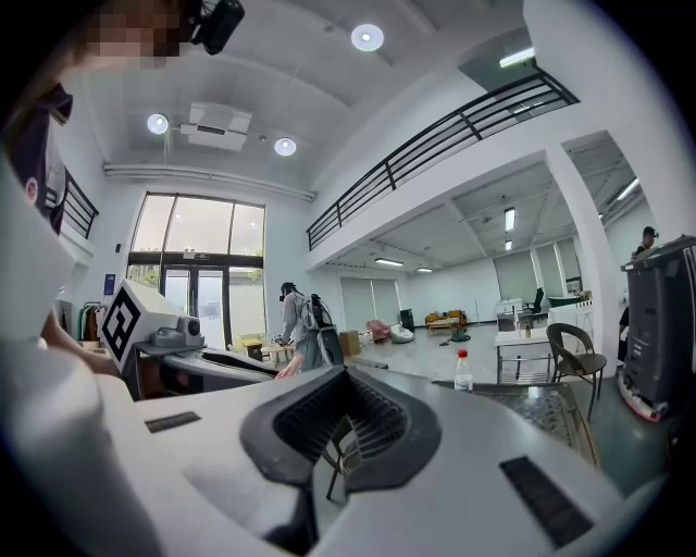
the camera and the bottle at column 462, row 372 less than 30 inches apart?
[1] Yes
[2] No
[1] Yes
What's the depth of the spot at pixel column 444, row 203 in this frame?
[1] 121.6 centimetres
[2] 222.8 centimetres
[2] 222.8 centimetres
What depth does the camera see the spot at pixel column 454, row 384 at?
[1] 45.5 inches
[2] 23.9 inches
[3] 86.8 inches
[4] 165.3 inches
[2] 23.9 inches
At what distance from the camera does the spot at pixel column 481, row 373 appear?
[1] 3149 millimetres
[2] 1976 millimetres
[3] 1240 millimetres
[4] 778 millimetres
[2] 1976 millimetres
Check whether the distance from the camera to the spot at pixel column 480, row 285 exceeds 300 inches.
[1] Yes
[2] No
[2] No
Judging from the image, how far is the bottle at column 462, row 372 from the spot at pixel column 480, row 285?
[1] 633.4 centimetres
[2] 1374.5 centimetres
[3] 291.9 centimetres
[1] 633.4 centimetres
